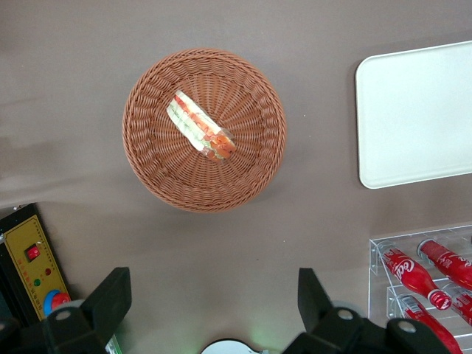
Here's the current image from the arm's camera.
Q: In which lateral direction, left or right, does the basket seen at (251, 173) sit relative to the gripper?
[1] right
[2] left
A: 1
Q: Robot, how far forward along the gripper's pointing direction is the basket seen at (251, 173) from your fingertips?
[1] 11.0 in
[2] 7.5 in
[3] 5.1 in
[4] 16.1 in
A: 4
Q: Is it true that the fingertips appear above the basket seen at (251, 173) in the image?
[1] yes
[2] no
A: 2
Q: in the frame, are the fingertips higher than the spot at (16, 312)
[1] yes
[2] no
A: 1
